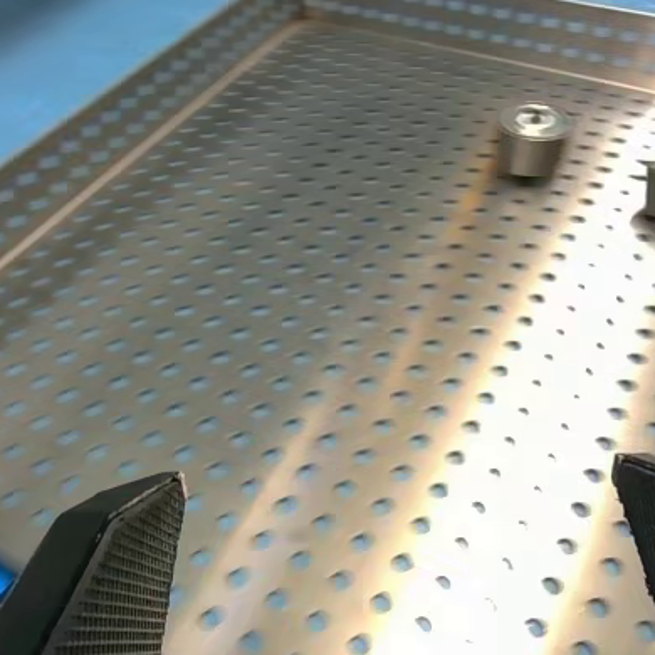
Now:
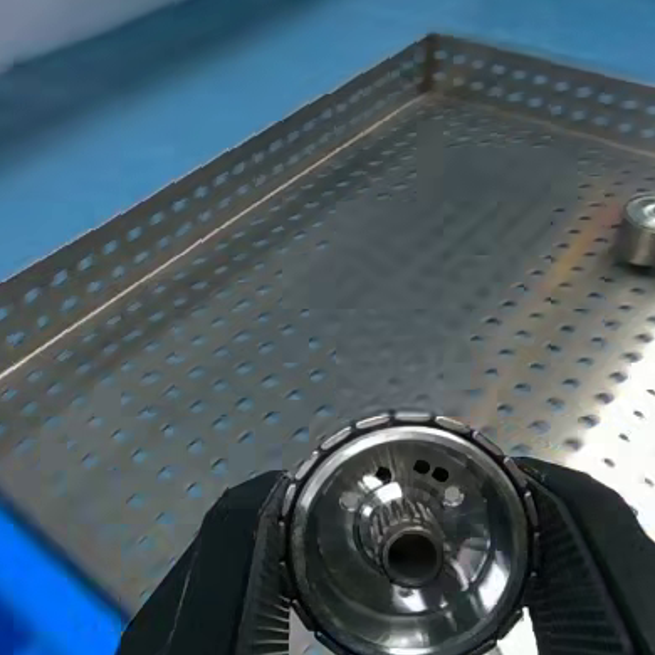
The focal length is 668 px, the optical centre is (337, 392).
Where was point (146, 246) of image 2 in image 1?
[19, 208]
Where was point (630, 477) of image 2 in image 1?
[523, 384]
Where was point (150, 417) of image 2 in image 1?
[47, 384]
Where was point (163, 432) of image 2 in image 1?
[63, 398]
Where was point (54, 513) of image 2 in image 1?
out of view
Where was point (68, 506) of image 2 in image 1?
out of view
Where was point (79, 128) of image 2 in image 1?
out of view
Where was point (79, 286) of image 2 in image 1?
out of view
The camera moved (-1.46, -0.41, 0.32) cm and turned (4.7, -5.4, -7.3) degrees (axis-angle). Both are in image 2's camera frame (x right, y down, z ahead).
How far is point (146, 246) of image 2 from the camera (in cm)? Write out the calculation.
Match in image 1: (19, 208)
Lens distortion: small
Without the rotation = (19, 208) rotated by (-4.7, 5.4, 7.3) degrees = (119, 239)
Parallax in x = 119 - 146 = -27 px
Pixels from centre = 119 - 337 = -218 px
Depth = (focal length * move right - pixels from centre * move ahead) / parallax = (668 * (-1.46) - (-218) * 0.32) / (-27) = (-975.28 - (-69.76)) / (-27) = -905.52 / (-27) = 33.5 cm
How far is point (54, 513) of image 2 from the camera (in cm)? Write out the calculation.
Match in image 1: out of view, so can't triangulate
Depth by eye ~ 24.5 cm
